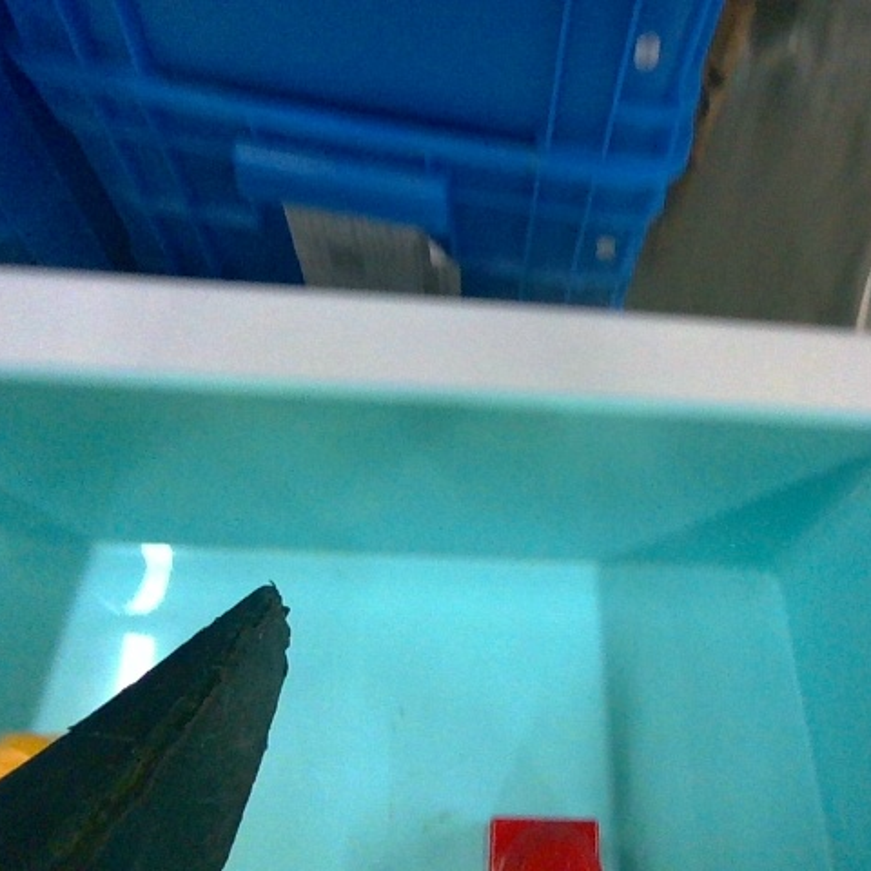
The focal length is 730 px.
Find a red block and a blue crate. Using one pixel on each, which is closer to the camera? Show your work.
Red block: at (538, 842), depth: about 21.9 cm
Blue crate: at (198, 164), depth: about 35.8 cm
Depths: 21.9 < 35.8
Closer to the camera: red block
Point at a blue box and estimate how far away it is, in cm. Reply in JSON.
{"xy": [614, 612], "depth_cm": 27.9}
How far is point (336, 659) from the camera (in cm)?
26.5
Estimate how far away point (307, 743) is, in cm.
25.0
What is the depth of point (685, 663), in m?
0.27
